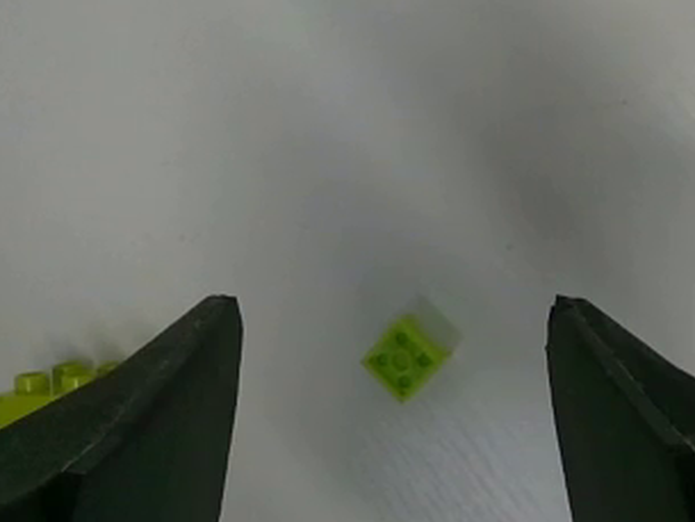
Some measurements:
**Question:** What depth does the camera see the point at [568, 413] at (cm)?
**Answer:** It's 13.3 centimeters away.

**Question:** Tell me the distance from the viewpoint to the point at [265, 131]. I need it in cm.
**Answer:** Estimated at 25.6 centimeters.

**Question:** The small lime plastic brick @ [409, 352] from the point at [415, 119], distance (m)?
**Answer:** Around 0.062 meters.

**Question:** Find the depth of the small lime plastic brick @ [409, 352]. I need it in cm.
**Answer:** The camera is 23.5 centimeters from the small lime plastic brick @ [409, 352].

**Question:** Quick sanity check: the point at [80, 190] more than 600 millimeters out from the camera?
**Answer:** No.

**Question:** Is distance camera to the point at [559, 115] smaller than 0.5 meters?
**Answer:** Yes.

